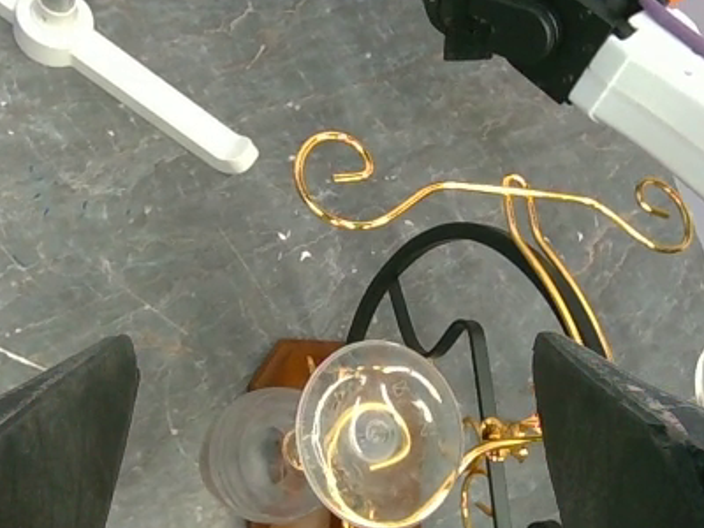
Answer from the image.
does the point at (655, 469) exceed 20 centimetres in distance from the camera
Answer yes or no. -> no
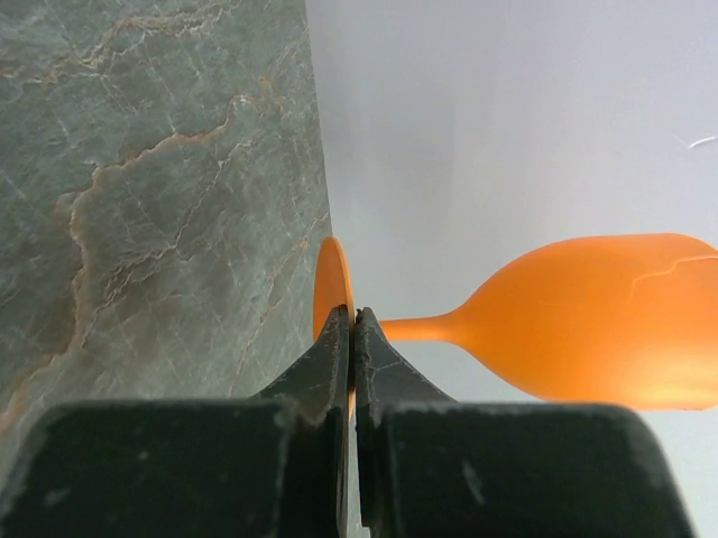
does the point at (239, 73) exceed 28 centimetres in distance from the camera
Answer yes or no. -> no
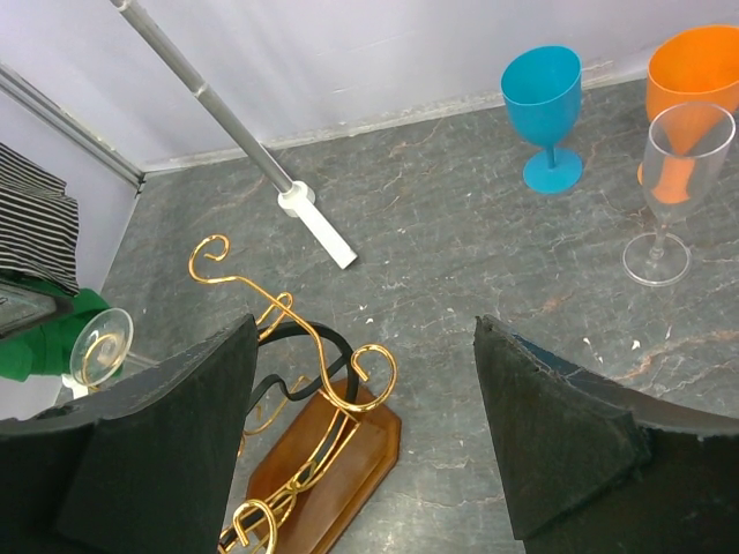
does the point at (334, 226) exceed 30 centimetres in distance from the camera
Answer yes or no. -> yes
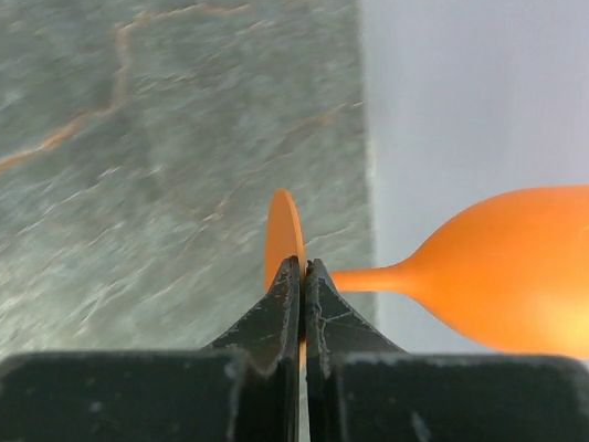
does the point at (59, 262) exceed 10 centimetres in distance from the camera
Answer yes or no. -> yes
